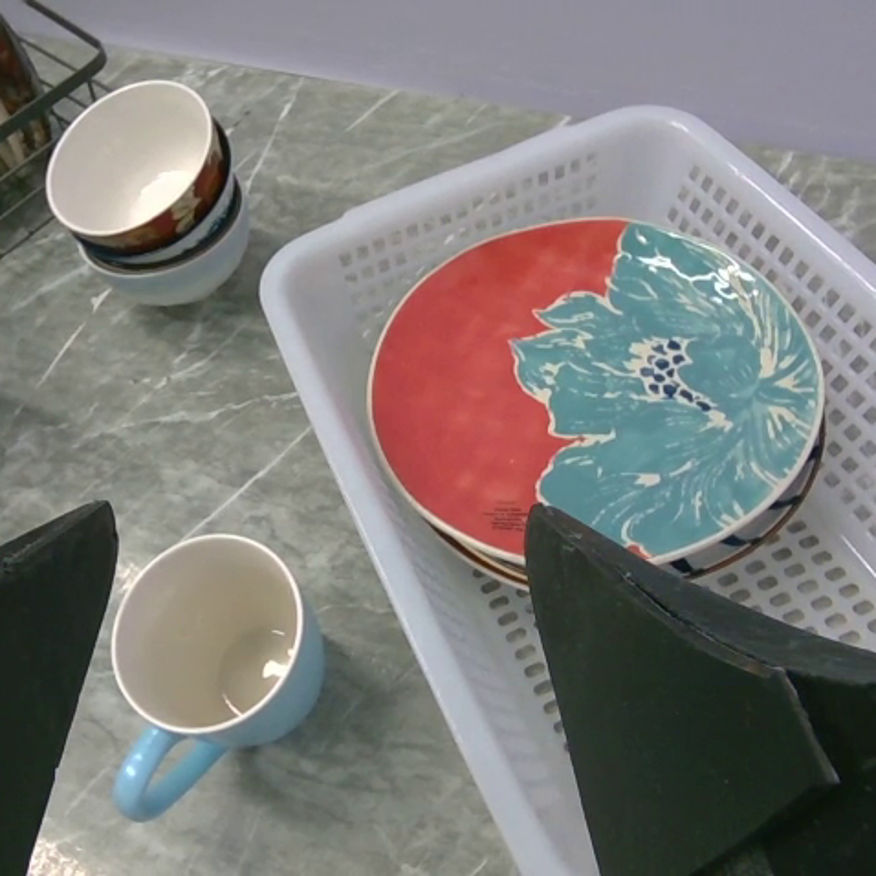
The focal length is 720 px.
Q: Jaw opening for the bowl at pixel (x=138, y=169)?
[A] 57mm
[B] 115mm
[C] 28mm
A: B
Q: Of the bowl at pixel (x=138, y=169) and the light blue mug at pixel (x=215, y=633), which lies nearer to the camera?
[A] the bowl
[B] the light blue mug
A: B
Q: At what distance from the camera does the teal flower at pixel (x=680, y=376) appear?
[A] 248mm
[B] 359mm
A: B
